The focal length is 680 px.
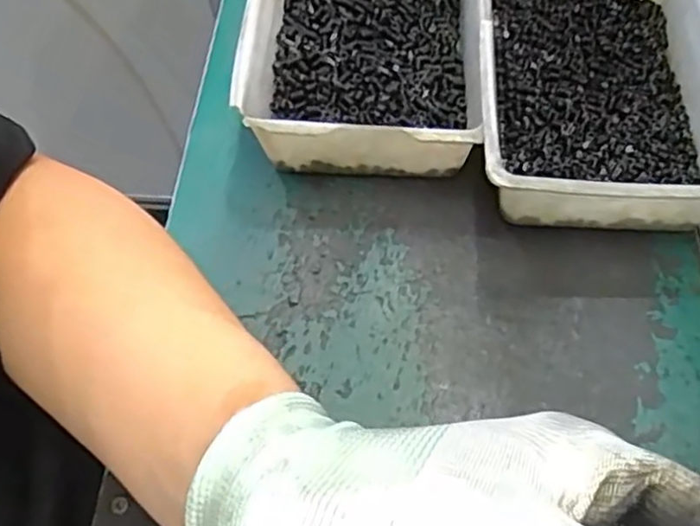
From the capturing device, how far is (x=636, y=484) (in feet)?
0.532

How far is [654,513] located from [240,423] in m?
0.114

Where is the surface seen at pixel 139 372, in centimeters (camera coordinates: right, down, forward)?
(-6.9, 3.6, 23.5)

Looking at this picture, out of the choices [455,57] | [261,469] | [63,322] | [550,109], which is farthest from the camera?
[455,57]

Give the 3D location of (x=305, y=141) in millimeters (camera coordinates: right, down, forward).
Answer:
(-22, -64, 367)

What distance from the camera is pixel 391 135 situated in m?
0.358

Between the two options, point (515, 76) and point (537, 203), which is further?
point (515, 76)

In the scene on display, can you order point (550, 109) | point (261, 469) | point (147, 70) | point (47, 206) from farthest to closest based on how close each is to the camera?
point (147, 70)
point (550, 109)
point (47, 206)
point (261, 469)

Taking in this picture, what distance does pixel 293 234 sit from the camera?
386mm

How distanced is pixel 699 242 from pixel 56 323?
0.318 m

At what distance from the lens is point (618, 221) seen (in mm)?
355

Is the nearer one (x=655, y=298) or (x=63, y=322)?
(x=63, y=322)

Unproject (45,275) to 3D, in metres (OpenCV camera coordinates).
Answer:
(-0.115, 0.005, 0.275)

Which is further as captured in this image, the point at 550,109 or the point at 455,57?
the point at 455,57

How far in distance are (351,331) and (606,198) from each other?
14.7 centimetres

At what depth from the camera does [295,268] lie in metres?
0.373

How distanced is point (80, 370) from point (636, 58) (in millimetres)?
362

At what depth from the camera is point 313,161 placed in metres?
0.392

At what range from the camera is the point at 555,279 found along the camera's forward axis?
0.357 meters

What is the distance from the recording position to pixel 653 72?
0.410 meters

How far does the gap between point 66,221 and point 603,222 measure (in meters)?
0.261

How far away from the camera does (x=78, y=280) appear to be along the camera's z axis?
10.64 inches

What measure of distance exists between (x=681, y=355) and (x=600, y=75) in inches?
7.26
